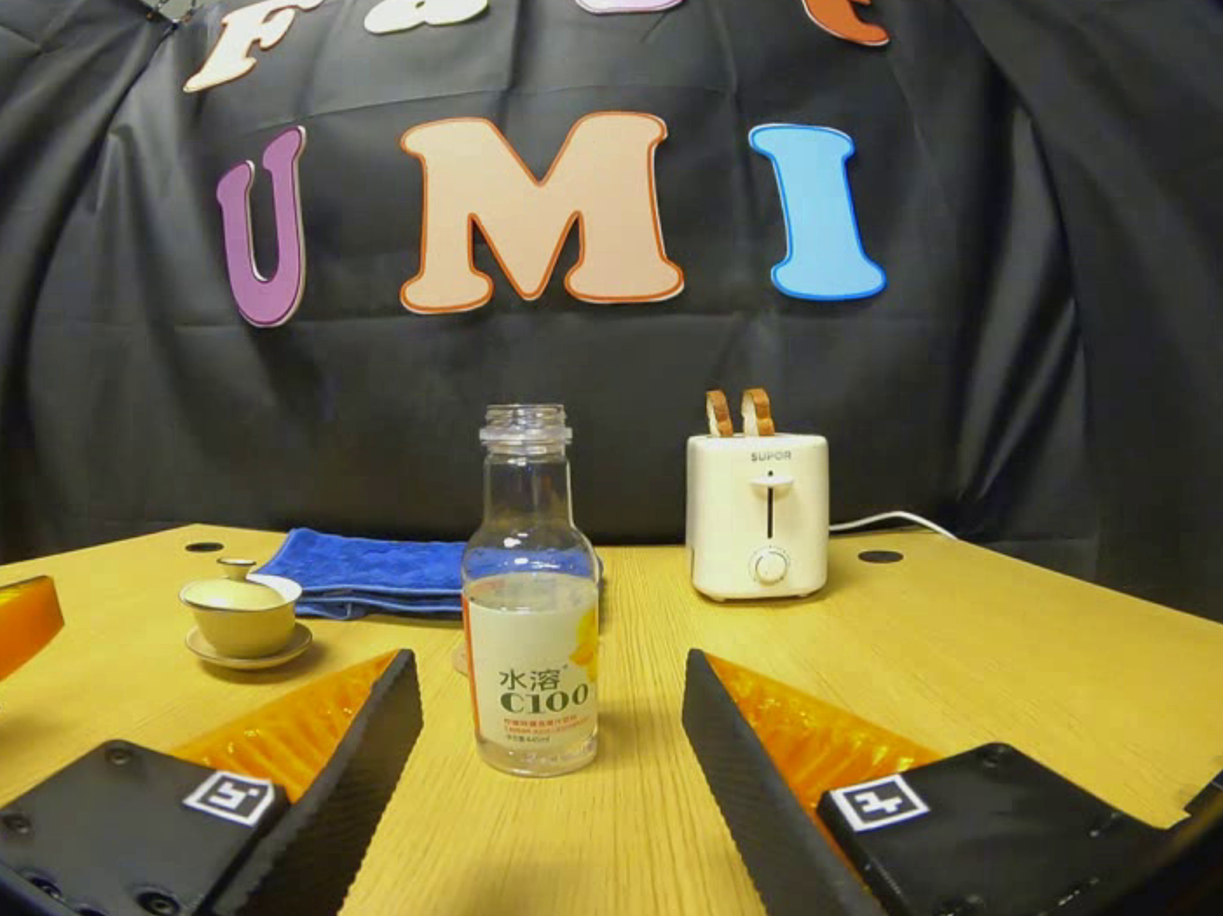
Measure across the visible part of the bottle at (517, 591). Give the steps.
Real size ≈ 6.0 cm
Endpoints: (461, 591), (601, 591)
Size in the image = 601 - 461 = 140 px
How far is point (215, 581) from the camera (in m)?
0.34
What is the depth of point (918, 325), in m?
0.62
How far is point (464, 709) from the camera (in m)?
0.29
